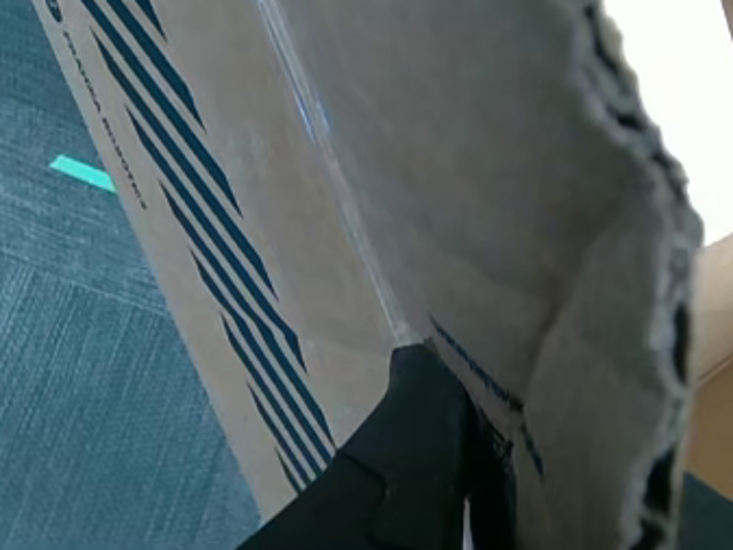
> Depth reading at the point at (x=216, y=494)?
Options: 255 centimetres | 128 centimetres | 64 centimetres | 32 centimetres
32 centimetres
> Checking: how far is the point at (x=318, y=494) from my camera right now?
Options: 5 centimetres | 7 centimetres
7 centimetres
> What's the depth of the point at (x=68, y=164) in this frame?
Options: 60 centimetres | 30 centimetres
30 centimetres
